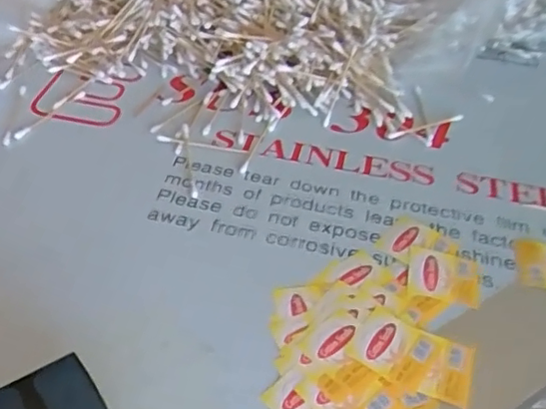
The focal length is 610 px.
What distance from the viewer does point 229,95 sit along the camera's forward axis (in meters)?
0.496

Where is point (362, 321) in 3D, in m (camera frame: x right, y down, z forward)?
(0.051, 0.067, 0.354)

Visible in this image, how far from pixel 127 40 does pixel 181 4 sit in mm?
60

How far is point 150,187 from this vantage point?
41.9cm

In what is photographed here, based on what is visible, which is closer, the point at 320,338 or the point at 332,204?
the point at 320,338

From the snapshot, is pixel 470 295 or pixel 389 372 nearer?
pixel 389 372

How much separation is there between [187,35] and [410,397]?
33.8 centimetres

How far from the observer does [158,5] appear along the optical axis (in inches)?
20.65

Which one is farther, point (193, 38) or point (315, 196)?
point (193, 38)

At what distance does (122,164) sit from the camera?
436mm

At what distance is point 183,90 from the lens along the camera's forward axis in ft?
1.669

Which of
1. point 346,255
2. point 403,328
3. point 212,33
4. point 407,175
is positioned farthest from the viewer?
point 212,33

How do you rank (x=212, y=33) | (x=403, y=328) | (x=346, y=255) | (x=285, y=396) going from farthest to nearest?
(x=212, y=33) > (x=346, y=255) > (x=403, y=328) > (x=285, y=396)

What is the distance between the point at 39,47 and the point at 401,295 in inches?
14.59

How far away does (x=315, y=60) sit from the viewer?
48.7cm

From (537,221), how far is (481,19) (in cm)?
21.0

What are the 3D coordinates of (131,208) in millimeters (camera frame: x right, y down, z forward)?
(-94, 3, 405)

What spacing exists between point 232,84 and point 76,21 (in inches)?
6.57

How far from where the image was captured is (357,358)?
335mm

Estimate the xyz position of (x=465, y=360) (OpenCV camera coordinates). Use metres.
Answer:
(0.105, 0.086, 0.339)

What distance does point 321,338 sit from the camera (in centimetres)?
34.3

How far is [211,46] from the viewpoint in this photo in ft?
1.669

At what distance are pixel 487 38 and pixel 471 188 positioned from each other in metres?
0.204
